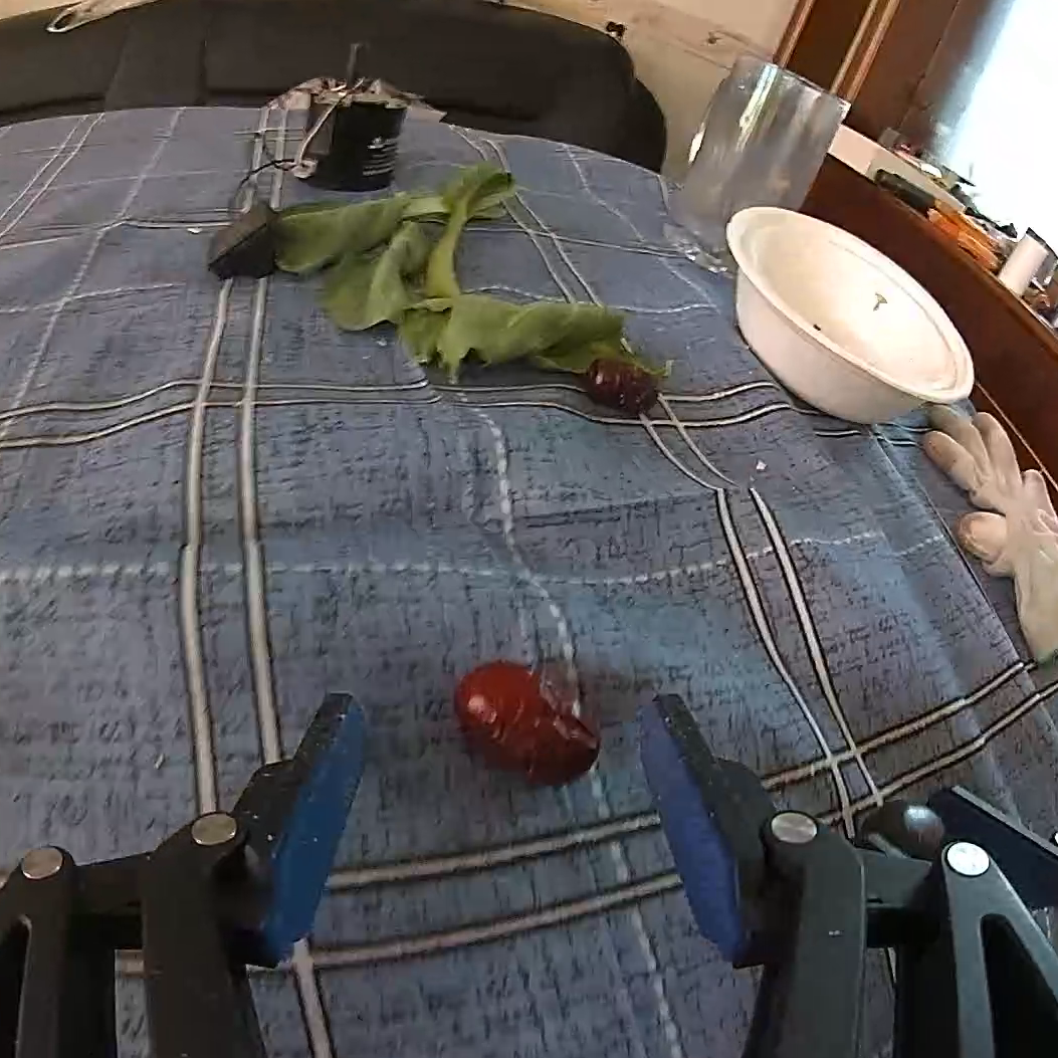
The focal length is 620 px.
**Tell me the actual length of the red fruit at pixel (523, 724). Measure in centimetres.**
3.2 cm

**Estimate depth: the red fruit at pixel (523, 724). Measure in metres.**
0.122 m

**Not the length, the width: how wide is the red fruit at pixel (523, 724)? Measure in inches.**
0.8 in

